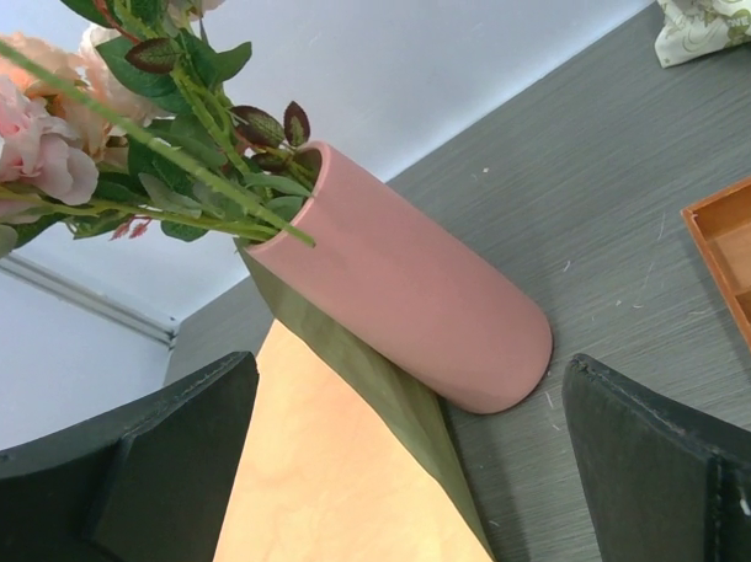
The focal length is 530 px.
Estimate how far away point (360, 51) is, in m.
0.684
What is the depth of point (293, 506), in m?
0.603
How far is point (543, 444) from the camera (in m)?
0.449
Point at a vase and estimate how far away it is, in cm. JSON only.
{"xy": [388, 273], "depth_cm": 35.4}
